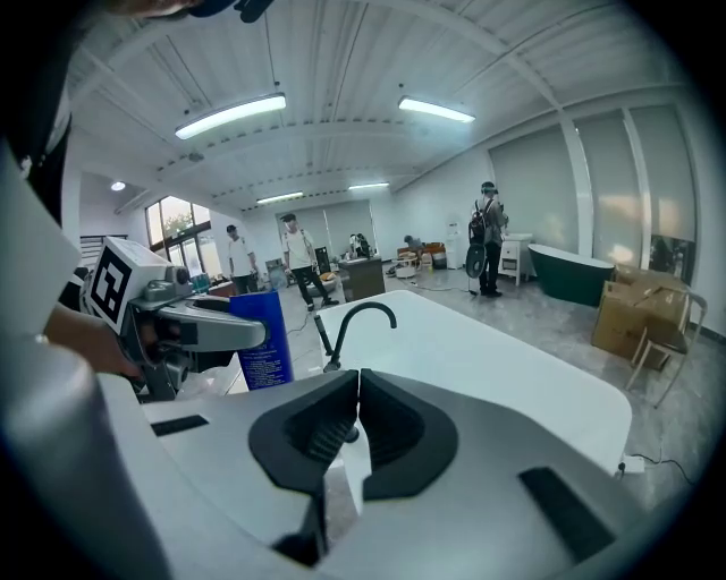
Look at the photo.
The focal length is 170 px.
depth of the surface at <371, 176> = 417 centimeters.
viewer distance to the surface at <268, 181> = 342 centimeters.
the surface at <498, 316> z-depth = 171 centimeters.
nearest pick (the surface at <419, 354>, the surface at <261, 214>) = The surface at <419, 354>.
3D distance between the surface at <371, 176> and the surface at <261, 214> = 369 centimeters.
